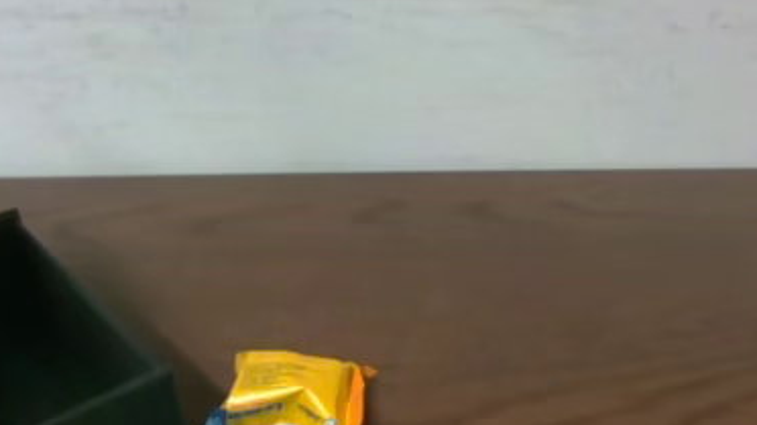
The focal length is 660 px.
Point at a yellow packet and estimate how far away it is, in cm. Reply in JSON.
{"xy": [292, 405], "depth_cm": 30.8}
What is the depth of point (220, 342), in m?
0.390
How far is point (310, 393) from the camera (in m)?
0.307
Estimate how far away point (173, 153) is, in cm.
60.2
